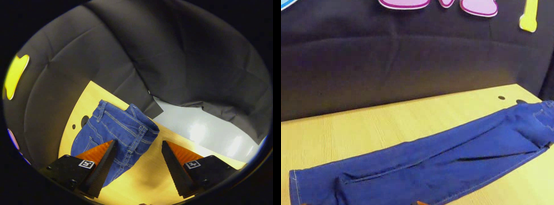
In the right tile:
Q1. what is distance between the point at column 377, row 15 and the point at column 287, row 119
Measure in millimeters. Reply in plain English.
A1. Straight-line distance, the point at column 377, row 15 to the point at column 287, row 119: 373 mm.

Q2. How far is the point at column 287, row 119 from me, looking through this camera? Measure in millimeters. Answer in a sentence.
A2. The point at column 287, row 119 is at a depth of 433 mm.

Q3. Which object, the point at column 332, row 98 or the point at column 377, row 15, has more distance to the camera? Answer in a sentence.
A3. Of the point at column 332, row 98 and the point at column 377, row 15, the more remote from the camera is the point at column 332, row 98.

